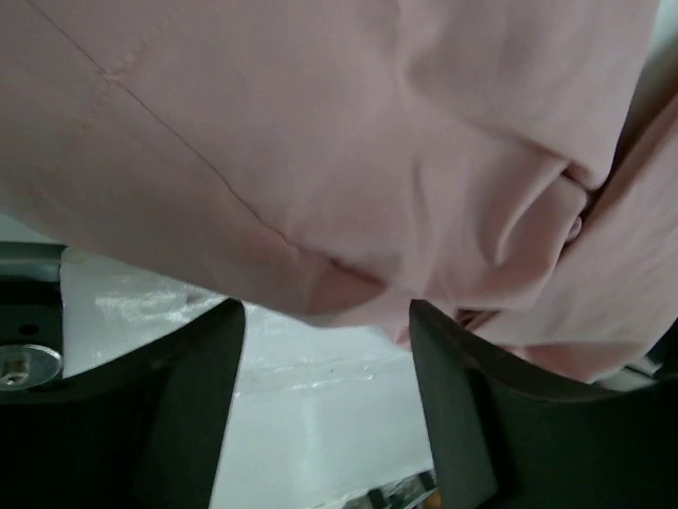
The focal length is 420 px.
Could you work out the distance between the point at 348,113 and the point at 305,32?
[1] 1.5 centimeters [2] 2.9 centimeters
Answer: 2
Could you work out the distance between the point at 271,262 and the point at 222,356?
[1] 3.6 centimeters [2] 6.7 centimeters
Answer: 1
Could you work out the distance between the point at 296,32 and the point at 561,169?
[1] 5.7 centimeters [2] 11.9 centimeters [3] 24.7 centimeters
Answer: 2
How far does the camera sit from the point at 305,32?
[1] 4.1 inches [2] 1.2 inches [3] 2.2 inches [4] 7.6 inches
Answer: 1
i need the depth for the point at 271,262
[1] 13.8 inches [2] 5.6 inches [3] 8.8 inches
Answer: 2
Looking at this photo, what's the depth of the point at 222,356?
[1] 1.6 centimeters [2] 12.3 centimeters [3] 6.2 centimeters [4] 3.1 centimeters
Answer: 2
